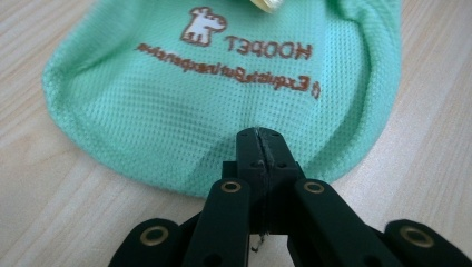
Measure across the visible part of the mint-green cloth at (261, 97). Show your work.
Physical size ≈ 15.9 cm
Endpoints: (46, 97), (393, 97)
Apparent size = 393 - 46 = 347 px
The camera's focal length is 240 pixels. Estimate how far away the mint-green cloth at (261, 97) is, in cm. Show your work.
Distance = focal length · physical size / apparent size = 240 · 15.9 / 347 = 11.0 cm
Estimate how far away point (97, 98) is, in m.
0.10
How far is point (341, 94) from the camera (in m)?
0.12
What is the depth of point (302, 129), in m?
0.10
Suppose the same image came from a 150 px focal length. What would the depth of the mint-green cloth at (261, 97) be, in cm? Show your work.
Distance = focal length · physical size / apparent size = 150 · 15.9 / 347 = 6.9 cm
